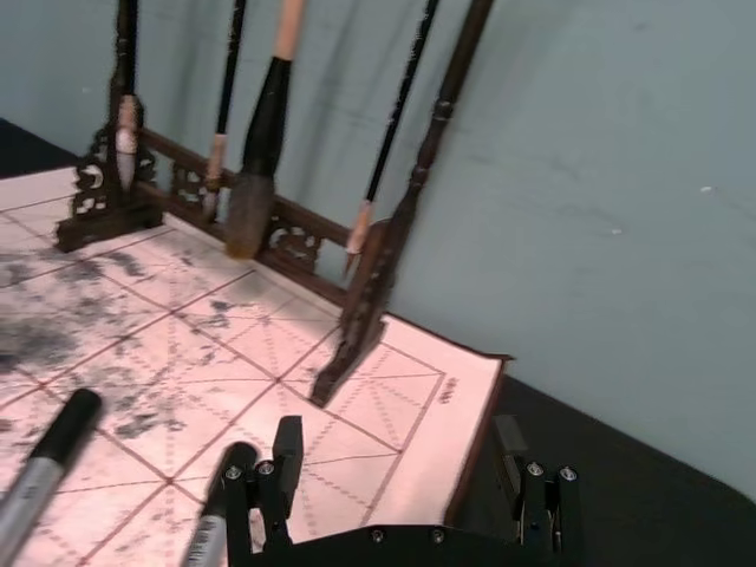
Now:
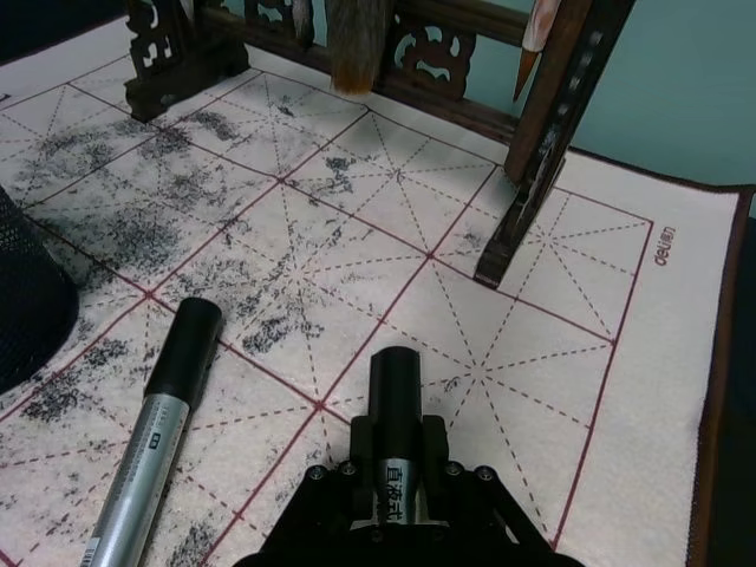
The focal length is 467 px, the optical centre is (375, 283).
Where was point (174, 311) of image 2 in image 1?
[62, 401]
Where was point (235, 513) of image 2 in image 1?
[80, 559]
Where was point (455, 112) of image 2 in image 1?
[307, 282]
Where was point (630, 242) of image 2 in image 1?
[425, 385]
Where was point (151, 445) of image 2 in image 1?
[26, 497]
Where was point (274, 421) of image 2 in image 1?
[130, 490]
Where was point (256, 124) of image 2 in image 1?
[161, 268]
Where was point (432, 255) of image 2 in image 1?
[280, 380]
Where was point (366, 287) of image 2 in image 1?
[225, 398]
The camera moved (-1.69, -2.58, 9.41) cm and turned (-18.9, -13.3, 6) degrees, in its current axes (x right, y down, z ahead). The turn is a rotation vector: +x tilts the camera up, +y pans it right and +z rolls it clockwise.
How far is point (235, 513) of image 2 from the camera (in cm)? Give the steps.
Same point in image 1: (80, 559)
Lens distortion: small
Without the rotation = (80, 559) rotated by (18.9, 13.3, -6) degrees = (256, 381)
Disparity in y = 381 - 513 = -132 px
Pixels from centre = 381 - 283 = 98 px
Depth = (focal length * move down - pixels from centre * move ahead) / disparity = (467 * (-2.58) - 98 * 9.41) / (-132) = (-1204.86 - 922.18) / (-132) = -2127.04 / (-132) = 16.1 cm
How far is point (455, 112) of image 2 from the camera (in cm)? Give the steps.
Same point in image 1: (307, 282)
Lens distortion: small
Without the rotation = (307, 282) rotated by (18.9, 13.3, -6) degrees = (408, 124)
Disparity in x = 408 - 455 = -47 px
Pixels from centre = 408 - 375 = 33 px
Depth = (focal length * move right - pixels from centre * move ahead) / disparity = (467 * (-1.69) - 33 * 9.41) / (-47) = (-789.23 - 310.53) / (-47) = -1099.76 / (-47) = 23.4 cm
